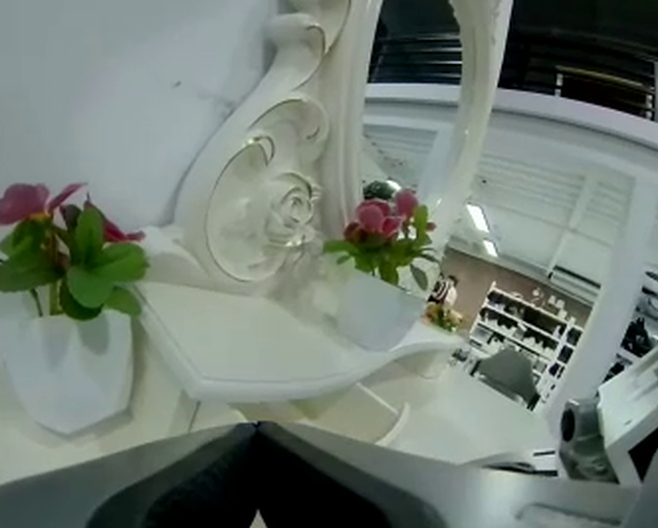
Estimate the distance between the camera and point (36, 181).
a. 14 cm
b. 8 cm
Answer: a
Compared with point (248, 330), is point (236, 276) farther from the camera?
a. Yes
b. No
Answer: a
Tell me how far into the scene point (96, 128) sits, measured from the camera.
a. 16 cm
b. 3 cm
c. 9 cm
d. 5 cm
Answer: a
How far from the camera would you say point (217, 86) is?
a. 22 cm
b. 12 cm
Answer: a
